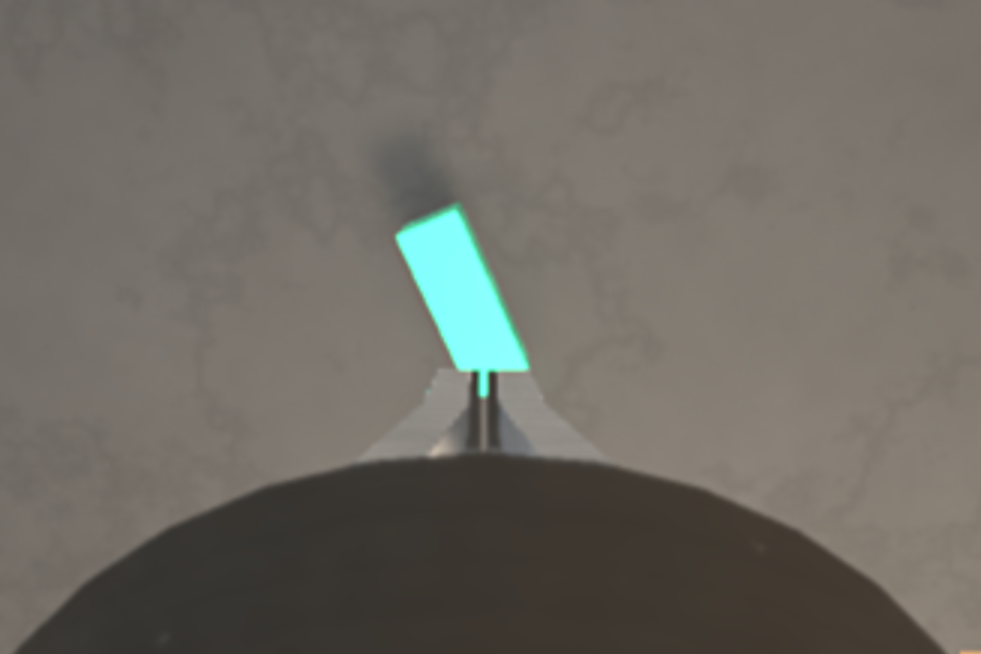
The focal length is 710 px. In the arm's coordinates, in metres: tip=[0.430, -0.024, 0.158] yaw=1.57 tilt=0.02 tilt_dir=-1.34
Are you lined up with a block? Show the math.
Block: at (463, 292)
Where the gripper would land: (489, 297)
Error right in the image ≈ -0.008 m
Error up in the image ≈ 0.002 m
Image right, in the arm's axes = (cos(yaw), sin(yaw)) = (cos(1.57), sin(1.57)) = (0.001, 1.000)
Image up, in the arm's axes = (-sin(yaw), cos(yaw)) = (-1.000, 0.001)
Move = error right × image right + error up × image up = -0.008 × (0.001, 1.000) + 0.002 × (-1.000, 0.001) = (-0.002, -0.008) m
Goal = tip + move = (0.430, -0.024) + (-0.002, -0.008) = (0.428, -0.032) m
Distance to move = √((-0.002)² + (-0.008)²) = 0.008 m
Lined up (within 0.02 m)? 0.008 < 0.02, so yes
